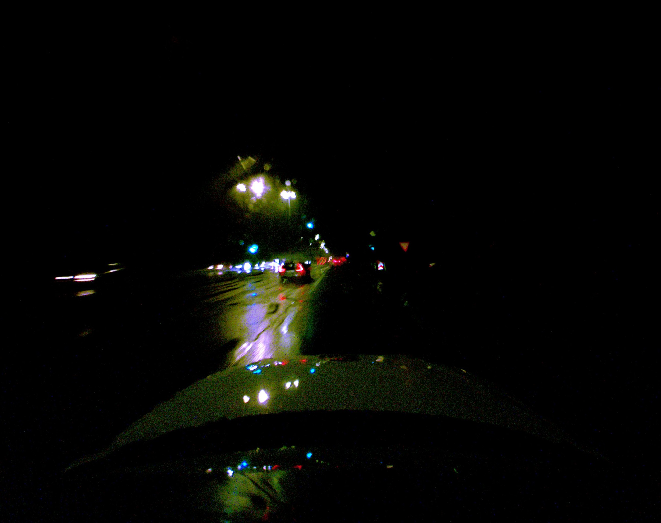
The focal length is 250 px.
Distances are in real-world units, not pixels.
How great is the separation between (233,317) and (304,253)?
3.35 m

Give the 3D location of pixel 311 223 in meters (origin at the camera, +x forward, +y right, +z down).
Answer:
(26.29, -2.48, -3.84)

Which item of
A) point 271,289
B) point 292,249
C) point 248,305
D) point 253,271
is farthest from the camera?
point 292,249

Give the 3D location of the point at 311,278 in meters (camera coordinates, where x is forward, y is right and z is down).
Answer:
(17.71, -1.70, 1.28)

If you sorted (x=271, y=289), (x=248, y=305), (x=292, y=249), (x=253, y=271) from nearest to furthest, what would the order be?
(x=248, y=305) < (x=271, y=289) < (x=253, y=271) < (x=292, y=249)

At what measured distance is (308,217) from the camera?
26291 millimetres

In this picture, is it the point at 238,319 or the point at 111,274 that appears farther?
the point at 111,274

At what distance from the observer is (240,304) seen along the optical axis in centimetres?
832

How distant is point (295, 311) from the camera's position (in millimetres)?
6991

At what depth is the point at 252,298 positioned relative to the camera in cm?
957

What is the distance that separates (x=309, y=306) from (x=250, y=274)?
1678cm

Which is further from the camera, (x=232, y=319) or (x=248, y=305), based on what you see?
(x=248, y=305)

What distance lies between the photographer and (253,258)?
2655 centimetres

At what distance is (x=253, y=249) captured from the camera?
2634cm

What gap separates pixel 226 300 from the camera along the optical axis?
30.0 ft

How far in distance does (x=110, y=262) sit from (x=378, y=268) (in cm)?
3414

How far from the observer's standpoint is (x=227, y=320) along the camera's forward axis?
6.10m

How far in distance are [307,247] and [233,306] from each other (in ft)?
10.4

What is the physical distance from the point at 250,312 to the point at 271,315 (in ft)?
2.62

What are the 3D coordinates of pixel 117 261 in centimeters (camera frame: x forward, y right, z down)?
(3764, -3304, 27)

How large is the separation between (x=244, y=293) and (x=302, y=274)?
5388 millimetres

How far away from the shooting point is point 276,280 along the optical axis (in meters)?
15.5

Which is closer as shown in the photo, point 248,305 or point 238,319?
point 238,319
